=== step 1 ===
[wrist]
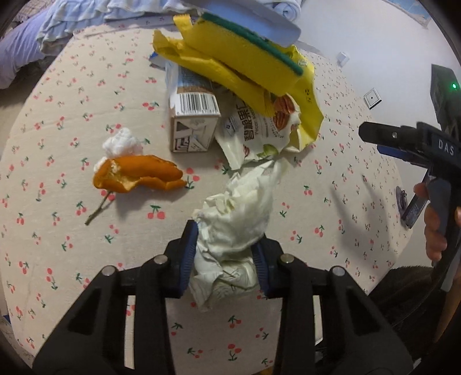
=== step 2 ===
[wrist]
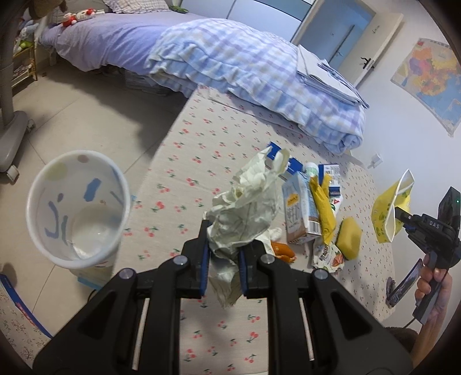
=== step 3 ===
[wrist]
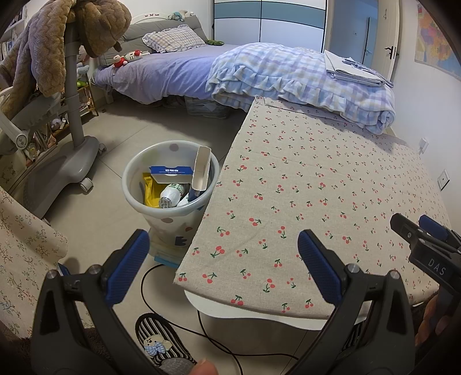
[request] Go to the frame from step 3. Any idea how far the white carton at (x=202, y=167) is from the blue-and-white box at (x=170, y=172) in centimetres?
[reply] 8.3 centimeters.
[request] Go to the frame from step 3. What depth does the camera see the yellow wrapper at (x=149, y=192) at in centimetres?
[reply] 34.5 centimeters.
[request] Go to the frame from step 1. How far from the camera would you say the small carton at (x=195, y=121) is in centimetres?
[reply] 11.6 centimeters.
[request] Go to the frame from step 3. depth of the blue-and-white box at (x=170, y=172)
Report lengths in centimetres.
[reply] 34.6 centimeters.
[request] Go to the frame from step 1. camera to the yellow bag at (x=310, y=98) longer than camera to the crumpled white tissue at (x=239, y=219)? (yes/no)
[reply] Yes.
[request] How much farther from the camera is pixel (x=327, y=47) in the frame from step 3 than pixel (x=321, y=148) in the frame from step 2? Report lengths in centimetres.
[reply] 119.1 centimeters.
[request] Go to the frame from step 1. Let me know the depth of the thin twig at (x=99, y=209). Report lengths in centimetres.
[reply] 11.2 centimeters.
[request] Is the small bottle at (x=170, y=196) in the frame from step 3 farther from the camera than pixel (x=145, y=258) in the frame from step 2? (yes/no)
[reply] Yes.
